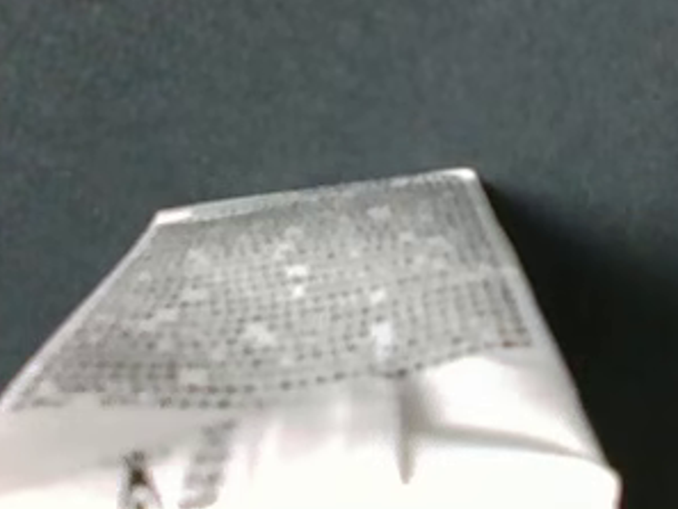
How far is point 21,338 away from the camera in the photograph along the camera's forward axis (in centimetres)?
18.4

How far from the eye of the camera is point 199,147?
7.04 inches

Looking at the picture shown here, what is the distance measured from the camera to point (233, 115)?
0.583 ft

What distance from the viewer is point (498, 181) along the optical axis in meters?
0.176

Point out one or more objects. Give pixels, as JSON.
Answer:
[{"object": "carton", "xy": [302, 457]}]

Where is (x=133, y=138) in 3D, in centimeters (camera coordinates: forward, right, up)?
(17.8, -2.6, 1.5)

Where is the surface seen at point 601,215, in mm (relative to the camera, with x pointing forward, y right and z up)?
(176, 34, 5)

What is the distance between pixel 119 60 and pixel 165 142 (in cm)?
1.2

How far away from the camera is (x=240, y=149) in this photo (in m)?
0.179

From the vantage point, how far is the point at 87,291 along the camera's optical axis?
184 millimetres

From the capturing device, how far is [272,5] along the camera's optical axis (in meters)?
0.174

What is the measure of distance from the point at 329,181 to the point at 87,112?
31 mm

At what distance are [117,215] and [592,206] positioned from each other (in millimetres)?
61

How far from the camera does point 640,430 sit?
183 mm
